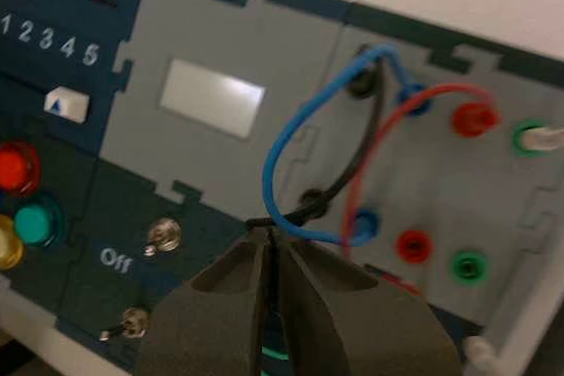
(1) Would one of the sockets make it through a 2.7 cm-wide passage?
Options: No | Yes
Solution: Yes
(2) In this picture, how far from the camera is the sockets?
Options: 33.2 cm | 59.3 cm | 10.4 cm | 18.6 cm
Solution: 18.6 cm
